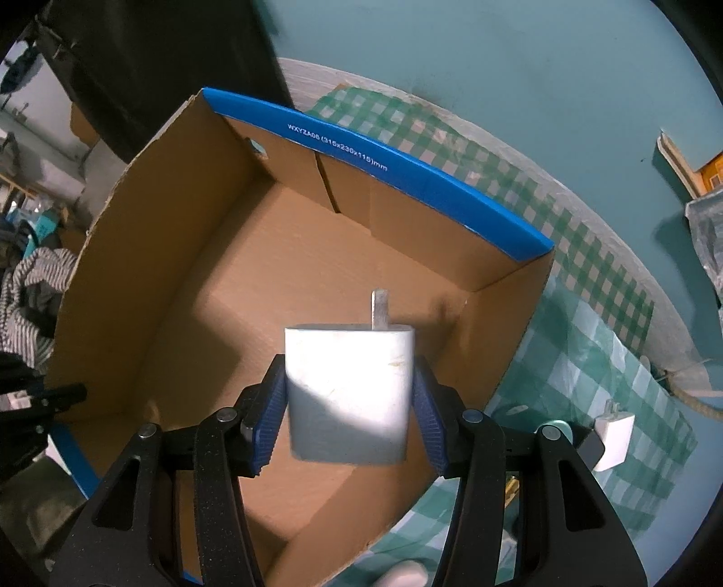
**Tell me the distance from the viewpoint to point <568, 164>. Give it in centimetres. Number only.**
43.3

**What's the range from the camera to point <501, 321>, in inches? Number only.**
4.6

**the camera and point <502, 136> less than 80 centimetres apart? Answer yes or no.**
yes

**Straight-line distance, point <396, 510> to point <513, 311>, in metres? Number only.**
0.099

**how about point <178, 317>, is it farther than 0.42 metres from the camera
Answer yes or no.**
no

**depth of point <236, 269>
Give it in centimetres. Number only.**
22.3

